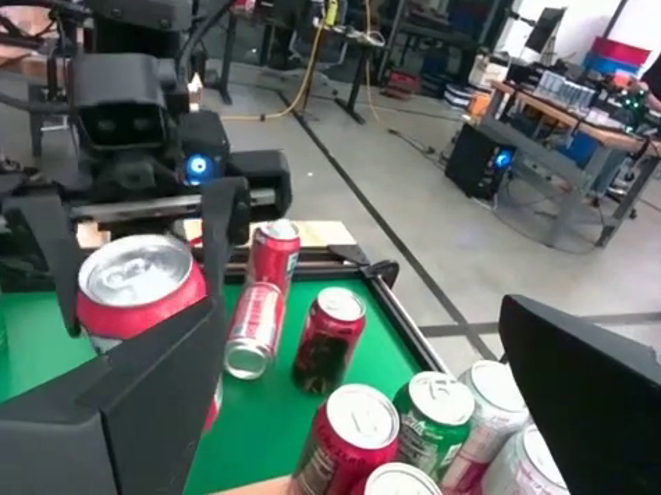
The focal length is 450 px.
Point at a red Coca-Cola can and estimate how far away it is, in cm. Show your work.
Location: (276, 235)
Edge pixels: (250, 248), (298, 258)
Size in pixels = sqrt((298 - 250)**2 + (258 - 248)**2) = 49 px
Physical size ~ 6.4 cm
Depth = focal length * physical size / size in pixels = 450 * 6.4 / 49 = 58.8 cm
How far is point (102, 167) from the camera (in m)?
0.266
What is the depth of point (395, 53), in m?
4.961
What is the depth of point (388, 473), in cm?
29.0
